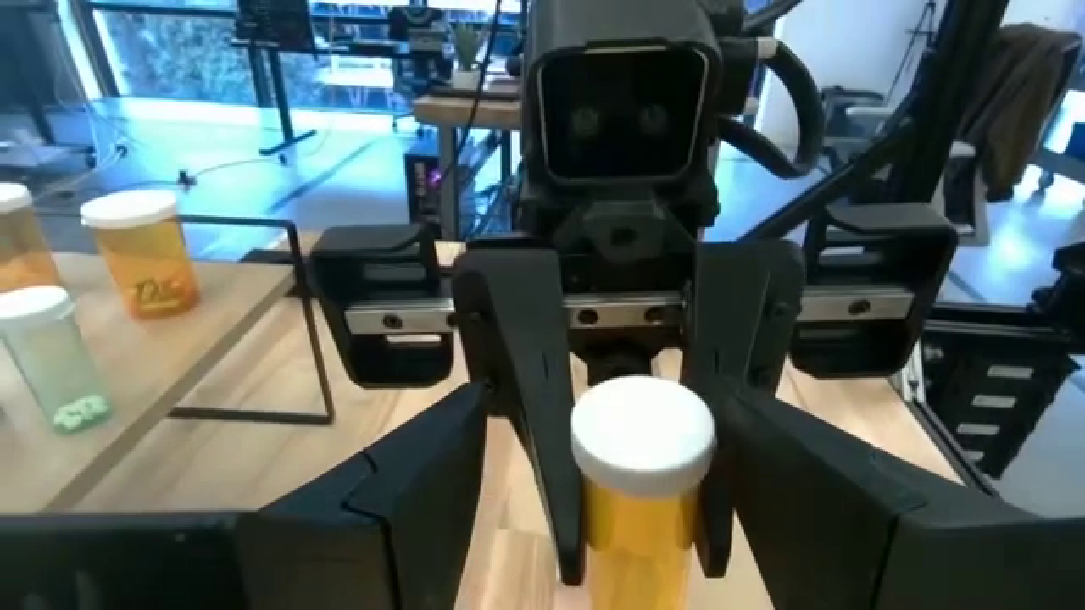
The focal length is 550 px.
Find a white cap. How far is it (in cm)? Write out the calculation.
Pixel: (641, 417)
Opposite edges: (572, 437), (714, 437)
Apparent size = 714 − 572 = 142 px
True size ≈ 2.4 cm
Distance = focal length × true size ÷ apparent size = 550 × 2.4 ÷ 142 = 9.3 cm
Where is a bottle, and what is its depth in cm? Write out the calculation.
Pixel: (39, 331)
Opposite edges: (26, 289), (76, 431)
Apparent size = √((76 − 26)² + (431 − 289)²) = 151 px
True size ≈ 6.6 cm
Distance = focal length × true size ÷ apparent size = 550 × 6.6 ÷ 151 = 24.0 cm
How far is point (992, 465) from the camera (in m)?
0.681
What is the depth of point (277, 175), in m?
3.508
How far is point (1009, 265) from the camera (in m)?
2.821
